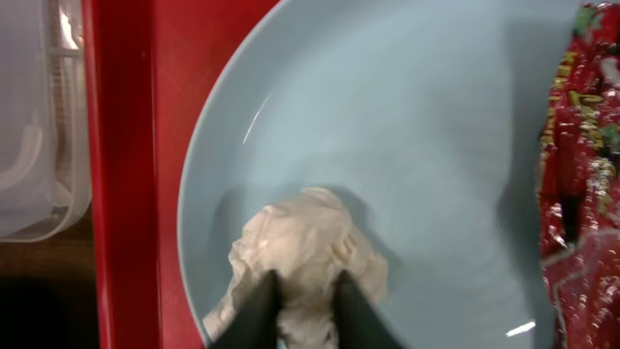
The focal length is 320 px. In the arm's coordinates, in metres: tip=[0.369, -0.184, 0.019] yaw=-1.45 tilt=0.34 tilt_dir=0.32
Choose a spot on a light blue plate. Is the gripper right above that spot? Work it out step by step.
Light blue plate: at (407, 126)
Where the gripper would land: (307, 286)
Error right in the picture: about 0.033 m
Error up in the picture: about 0.049 m
Picture right, in the arm's axes = (cos(yaw), sin(yaw)) = (cos(-1.45), sin(-1.45)) = (0.121, -0.993)
Picture up, in the arm's axes = (-sin(yaw), cos(yaw)) = (0.993, 0.121)
Move = error right * picture right + error up * picture up = 0.033 * (0.121, -0.993) + 0.049 * (0.993, 0.121) = (0.053, -0.027) m
New position = tip + move = (0.369, -0.184) + (0.053, -0.027) = (0.422, -0.211) m
Length of the move = sqrt(0.053^2 + (-0.027)^2) = 0.059 m
Lined up (within 0.02 m)? 0.059 >= 0.02, so no
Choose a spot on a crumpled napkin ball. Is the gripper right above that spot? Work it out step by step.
Crumpled napkin ball: at (305, 237)
Where the gripper would land: (307, 286)
Error right in the picture: about 0.000 m
Error up in the picture: about 0.016 m
Picture right, in the arm's axes = (cos(yaw), sin(yaw)) = (cos(-1.45), sin(-1.45)) = (0.121, -0.993)
Picture up, in the arm's axes = (-sin(yaw), cos(yaw)) = (0.993, 0.121)
Move = error right * picture right + error up * picture up = 0.000 * (0.121, -0.993) + 0.016 * (0.993, 0.121) = (0.016, 0.002) m
New position = tip + move = (0.369, -0.184) + (0.016, 0.002) = (0.385, -0.182) m
Length of the move = sqrt(0.016^2 + 0.002^2) = 0.016 m
Lined up (within 0.02 m)? 0.016 < 0.02, so yes
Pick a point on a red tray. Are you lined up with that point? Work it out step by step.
Red tray: at (122, 174)
Where the gripper would land: (307, 286)
Error right in the picture: about -0.069 m
Error up in the picture: about 0.032 m
Picture right, in the arm's axes = (cos(yaw), sin(yaw)) = (cos(-1.45), sin(-1.45)) = (0.121, -0.993)
Picture up, in the arm's axes = (-sin(yaw), cos(yaw)) = (0.993, 0.121)
Move = error right * picture right + error up * picture up = -0.069 * (0.121, -0.993) + 0.032 * (0.993, 0.121) = (0.023, 0.072) m
New position = tip + move = (0.369, -0.184) + (0.023, 0.072) = (0.392, -0.112) m
Length of the move = sqrt(0.023^2 + 0.072^2) = 0.076 m
Lined up (within 0.02 m)? 0.076 >= 0.02, so no
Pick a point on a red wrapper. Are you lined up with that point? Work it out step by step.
Red wrapper: at (581, 145)
Where the gripper would land: (307, 286)
Error right in the picture: about 0.082 m
Error up in the picture: about 0.043 m
Picture right, in the arm's axes = (cos(yaw), sin(yaw)) = (cos(-1.45), sin(-1.45)) = (0.121, -0.993)
Picture up, in the arm's axes = (-sin(yaw), cos(yaw)) = (0.993, 0.121)
Move = error right * picture right + error up * picture up = 0.082 * (0.121, -0.993) + 0.043 * (0.993, 0.121) = (0.053, -0.076) m
New position = tip + move = (0.369, -0.184) + (0.053, -0.076) = (0.422, -0.260) m
Length of the move = sqrt(0.053^2 + (-0.076)^2) = 0.093 m
Lined up (within 0.02 m)? 0.093 >= 0.02, so no
